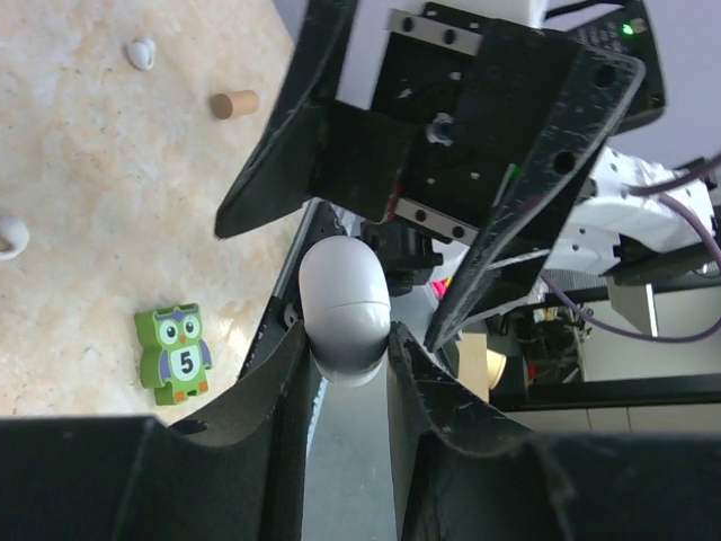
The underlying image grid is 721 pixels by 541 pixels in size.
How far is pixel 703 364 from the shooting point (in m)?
4.31

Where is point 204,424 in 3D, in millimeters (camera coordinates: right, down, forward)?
(-24, 23, 74)

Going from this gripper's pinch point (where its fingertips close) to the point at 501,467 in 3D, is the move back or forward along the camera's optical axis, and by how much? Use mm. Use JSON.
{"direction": "back", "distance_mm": 105}

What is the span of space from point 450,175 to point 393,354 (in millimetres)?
140

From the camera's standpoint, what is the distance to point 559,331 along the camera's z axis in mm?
6177

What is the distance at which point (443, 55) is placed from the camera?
0.710 ft

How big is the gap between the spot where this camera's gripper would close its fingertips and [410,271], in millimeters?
351

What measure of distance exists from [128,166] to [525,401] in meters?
4.42

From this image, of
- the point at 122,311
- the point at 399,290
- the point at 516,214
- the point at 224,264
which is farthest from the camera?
the point at 399,290

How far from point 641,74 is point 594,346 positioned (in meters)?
5.99

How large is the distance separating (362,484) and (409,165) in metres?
0.49

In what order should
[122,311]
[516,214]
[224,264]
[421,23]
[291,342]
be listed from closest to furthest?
1. [291,342]
2. [516,214]
3. [421,23]
4. [122,311]
5. [224,264]

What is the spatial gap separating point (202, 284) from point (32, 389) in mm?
161

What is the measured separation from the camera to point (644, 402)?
393.6 centimetres

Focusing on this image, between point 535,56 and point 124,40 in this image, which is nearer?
point 535,56

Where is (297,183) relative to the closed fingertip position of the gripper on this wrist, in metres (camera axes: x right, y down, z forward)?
(-0.026, -0.060, 0.078)

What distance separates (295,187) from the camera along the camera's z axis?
0.738ft

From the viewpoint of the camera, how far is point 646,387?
395.3 cm

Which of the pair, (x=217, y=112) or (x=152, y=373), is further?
(x=217, y=112)

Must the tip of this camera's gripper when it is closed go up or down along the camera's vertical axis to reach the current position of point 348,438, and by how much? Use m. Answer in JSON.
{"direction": "down", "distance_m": 0.185}

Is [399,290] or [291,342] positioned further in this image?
[399,290]

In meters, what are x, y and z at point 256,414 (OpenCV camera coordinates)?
(-0.017, 0.023, 0.078)

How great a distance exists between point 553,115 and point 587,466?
16.8 centimetres

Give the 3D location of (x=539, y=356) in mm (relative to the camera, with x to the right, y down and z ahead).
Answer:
(2158, 1044, 5936)

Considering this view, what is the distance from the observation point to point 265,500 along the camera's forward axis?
0.197ft

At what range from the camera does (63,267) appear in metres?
0.30

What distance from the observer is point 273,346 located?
19.35 inches
